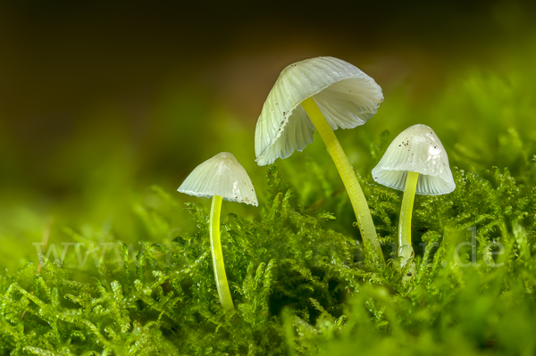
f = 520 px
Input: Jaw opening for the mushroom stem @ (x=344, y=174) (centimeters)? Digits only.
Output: 0.2
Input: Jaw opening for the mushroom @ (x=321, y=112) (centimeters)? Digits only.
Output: 1.9
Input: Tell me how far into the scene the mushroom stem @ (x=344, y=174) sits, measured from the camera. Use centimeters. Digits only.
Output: 7.3
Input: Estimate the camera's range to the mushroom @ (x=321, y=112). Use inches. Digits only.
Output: 2.9
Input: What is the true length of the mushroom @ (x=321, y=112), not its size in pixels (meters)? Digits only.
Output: 0.030
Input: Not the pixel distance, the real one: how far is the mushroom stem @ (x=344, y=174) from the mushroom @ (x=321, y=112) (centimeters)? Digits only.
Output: 0.9
